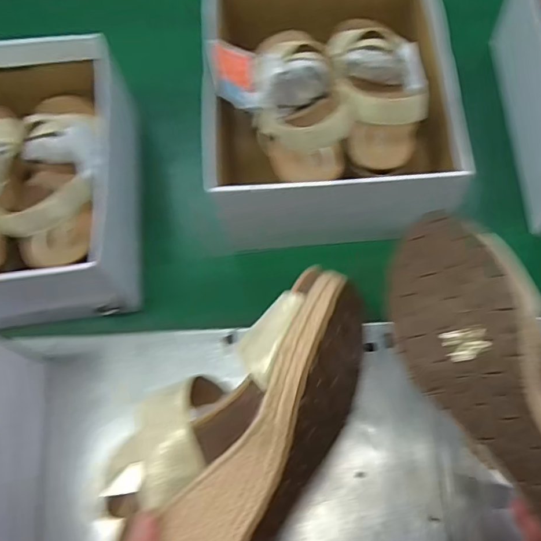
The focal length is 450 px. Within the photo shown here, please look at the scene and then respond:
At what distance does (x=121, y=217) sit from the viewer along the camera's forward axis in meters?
0.470

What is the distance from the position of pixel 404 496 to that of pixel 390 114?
0.342m

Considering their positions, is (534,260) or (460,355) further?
(534,260)

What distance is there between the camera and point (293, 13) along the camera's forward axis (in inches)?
23.27

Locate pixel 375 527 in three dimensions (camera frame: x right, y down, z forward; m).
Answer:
(0.092, 0.226, 0.360)

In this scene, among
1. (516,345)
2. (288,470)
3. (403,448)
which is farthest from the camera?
(403,448)

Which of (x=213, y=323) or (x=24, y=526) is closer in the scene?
(x=24, y=526)

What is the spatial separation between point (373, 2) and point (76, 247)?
1.480 feet

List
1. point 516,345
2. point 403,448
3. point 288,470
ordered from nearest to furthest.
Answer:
point 516,345, point 288,470, point 403,448

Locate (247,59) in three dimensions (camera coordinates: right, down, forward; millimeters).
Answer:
(-19, -220, 523)

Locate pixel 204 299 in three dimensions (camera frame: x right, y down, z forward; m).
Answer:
(-0.069, 0.036, 0.516)

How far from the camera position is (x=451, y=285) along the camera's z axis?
261 millimetres

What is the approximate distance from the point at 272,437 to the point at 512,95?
0.494 metres

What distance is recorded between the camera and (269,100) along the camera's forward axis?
1.498 feet

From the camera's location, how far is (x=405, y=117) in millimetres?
418

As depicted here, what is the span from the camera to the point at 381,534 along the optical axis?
1.172 feet

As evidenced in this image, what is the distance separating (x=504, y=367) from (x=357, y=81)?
0.403 metres

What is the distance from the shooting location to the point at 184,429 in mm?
299

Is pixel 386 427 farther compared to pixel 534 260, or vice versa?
pixel 534 260

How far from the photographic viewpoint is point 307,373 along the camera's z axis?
270mm

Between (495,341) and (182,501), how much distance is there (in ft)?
0.728

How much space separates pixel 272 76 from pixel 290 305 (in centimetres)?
25.1

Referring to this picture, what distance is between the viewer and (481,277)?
253 millimetres
